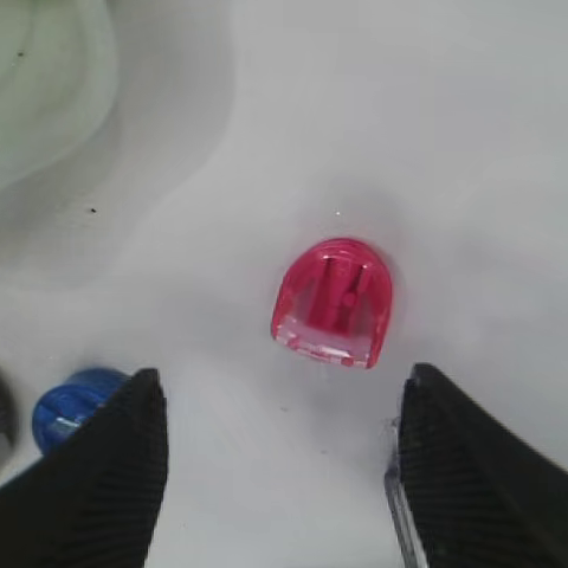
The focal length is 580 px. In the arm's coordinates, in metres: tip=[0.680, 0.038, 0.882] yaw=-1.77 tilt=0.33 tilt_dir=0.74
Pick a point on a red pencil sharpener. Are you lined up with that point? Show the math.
Red pencil sharpener: at (333, 301)
Spot straight below the gripper: (331, 293)
Gap right in the picture: about 0.001 m
Gap up in the picture: about -0.003 m
Picture right, in the arm's axes = (cos(yaw), sin(yaw)) = (cos(-1.77), sin(-1.77)) = (-0.198, -0.980)
Picture up, in the arm's axes = (-sin(yaw), cos(yaw)) = (0.980, -0.198)
Move = gap right * picture right + gap up * picture up = 0.001 * (-0.198, -0.980) + (-0.003) * (0.980, -0.198) = (-0.003, 0.000) m
Goal = tip + move = (0.680, 0.038) + (-0.003, 0.000) = (0.677, 0.038) m
Length of the move = sqrt((-0.003)^2 + 0.000^2) = 0.003 m
Lined up (within 0.02 m)? 0.003 < 0.02, so yes
